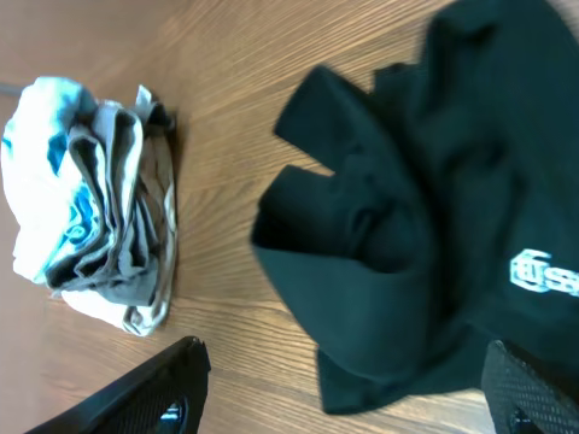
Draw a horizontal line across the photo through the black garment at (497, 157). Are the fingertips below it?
Yes.
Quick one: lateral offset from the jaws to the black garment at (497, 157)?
Probably 79 millimetres right.
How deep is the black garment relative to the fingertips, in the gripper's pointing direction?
127 millimetres or so.
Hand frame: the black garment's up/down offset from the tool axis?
The black garment is 14 millimetres up.
